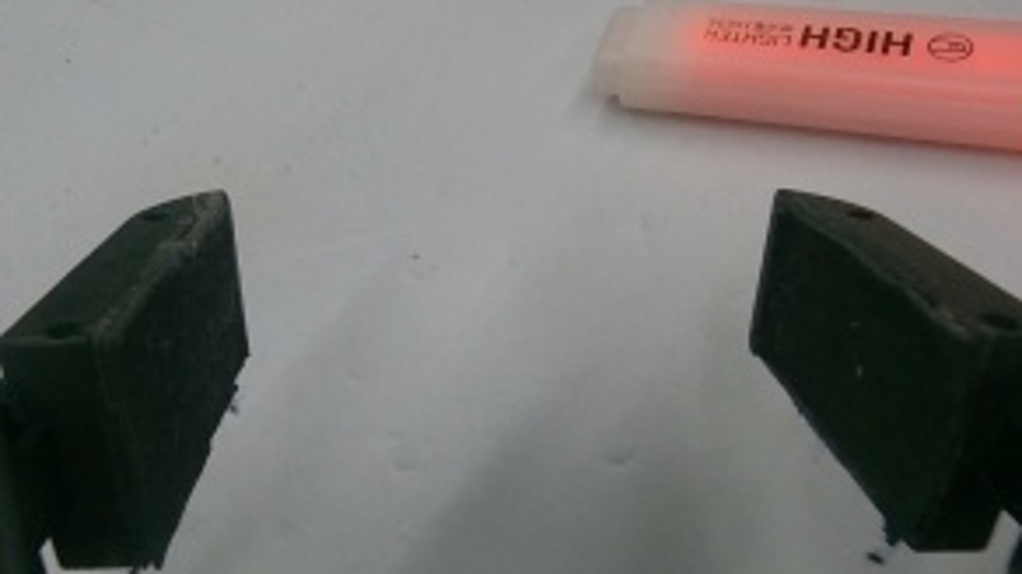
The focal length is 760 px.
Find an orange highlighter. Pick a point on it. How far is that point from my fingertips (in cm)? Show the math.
Where the fingertips would meet: pixel (496, 258), depth ≈ 10.8 cm
Orange highlighter: pixel (911, 68), depth ≈ 13.5 cm
Ahead = object depth - fingertip depth = 13.5 - 10.8 = 2.7 cm
Right of the fingertips ≈ 7.5 cm
Down from the fingertips ≈ -3.5 cm
Distance = sqrt(ahead^2 + right^2 + down^2) = sqrt(2.7^2 + 7.5^2 + (-3.5)^2) = 8.7 cm
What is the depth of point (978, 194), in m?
0.133
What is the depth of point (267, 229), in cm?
17.2
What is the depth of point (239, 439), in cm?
14.2
